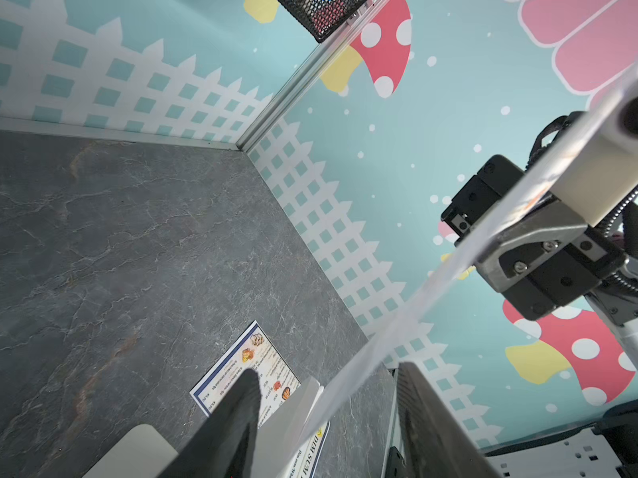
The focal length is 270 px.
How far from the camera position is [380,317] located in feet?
2.41

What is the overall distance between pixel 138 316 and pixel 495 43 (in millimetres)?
754

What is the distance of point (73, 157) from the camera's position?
0.37 meters

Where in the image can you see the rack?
(323, 14)

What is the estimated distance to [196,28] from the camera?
413 mm

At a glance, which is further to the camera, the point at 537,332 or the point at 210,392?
the point at 537,332

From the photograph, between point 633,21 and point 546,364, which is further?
point 546,364

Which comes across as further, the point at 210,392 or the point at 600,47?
the point at 600,47

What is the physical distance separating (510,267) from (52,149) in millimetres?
519

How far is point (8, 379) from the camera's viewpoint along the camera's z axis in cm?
23.1

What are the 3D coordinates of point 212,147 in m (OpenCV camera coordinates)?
(-0.259, -0.212, 0.656)

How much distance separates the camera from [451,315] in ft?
2.17

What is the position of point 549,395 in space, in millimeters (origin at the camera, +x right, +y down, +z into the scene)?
(536, 340, 617)

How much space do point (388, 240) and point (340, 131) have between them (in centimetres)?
28.9

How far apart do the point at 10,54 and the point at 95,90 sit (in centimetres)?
9.4

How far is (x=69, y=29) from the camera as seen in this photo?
317 mm

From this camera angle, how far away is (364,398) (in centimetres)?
57.5

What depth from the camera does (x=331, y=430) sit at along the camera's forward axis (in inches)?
18.16
